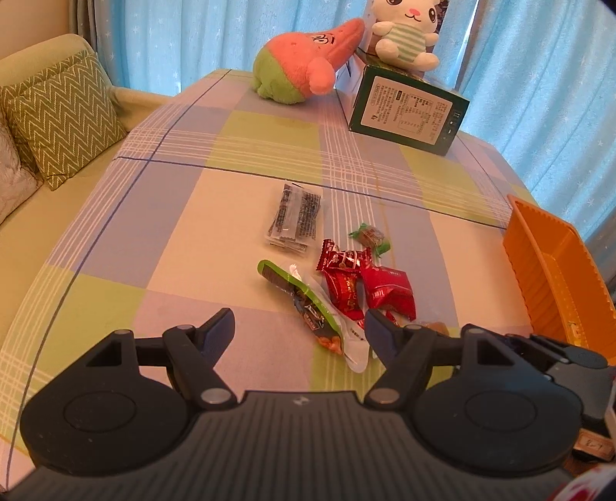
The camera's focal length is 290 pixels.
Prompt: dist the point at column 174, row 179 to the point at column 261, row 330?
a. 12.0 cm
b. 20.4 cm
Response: b.

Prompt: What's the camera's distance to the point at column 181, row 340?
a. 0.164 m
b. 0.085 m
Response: b.

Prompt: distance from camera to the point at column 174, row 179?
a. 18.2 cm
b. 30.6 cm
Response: b.

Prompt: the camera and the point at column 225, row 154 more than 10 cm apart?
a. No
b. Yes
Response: b.

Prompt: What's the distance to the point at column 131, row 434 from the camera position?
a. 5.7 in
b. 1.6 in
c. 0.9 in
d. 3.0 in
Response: b.

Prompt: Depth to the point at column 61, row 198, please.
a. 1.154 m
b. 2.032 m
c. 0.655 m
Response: c.

